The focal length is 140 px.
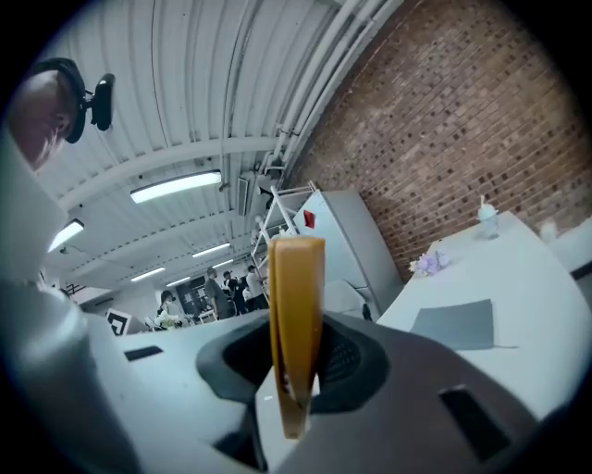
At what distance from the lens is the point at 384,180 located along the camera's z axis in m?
1.156

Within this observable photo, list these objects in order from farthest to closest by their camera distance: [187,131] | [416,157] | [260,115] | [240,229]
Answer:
[240,229]
[260,115]
[187,131]
[416,157]

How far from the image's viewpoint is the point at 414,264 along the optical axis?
525mm

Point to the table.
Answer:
(536, 288)

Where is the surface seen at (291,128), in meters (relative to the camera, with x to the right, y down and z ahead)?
(-0.077, -1.412, 1.499)

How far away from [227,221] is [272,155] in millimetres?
2216

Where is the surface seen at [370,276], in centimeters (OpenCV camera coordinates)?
(57.0, 28.9, 101.0)

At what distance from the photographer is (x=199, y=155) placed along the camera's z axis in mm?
1395

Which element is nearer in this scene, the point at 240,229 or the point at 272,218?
the point at 272,218

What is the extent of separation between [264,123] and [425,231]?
7.522 feet

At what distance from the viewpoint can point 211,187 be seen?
7.345ft

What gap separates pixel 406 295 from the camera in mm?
479

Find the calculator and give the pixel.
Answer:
(296, 306)

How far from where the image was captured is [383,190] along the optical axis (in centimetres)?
119.4

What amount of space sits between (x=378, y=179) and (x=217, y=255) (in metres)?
4.650

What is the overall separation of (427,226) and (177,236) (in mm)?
4708

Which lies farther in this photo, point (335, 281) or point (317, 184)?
point (317, 184)

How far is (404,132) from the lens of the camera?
829mm

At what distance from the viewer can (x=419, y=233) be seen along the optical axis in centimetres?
102.2
